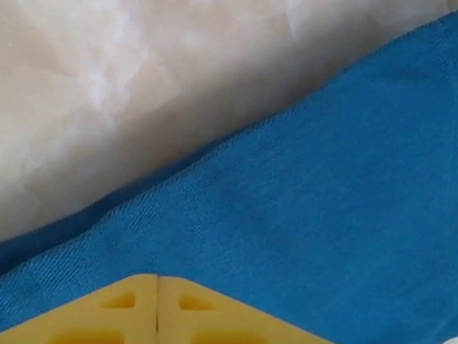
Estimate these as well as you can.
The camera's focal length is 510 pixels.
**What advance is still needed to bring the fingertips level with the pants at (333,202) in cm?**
12.5cm

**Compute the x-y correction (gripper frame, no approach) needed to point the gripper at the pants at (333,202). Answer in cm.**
right 8.0cm; down 6.7cm

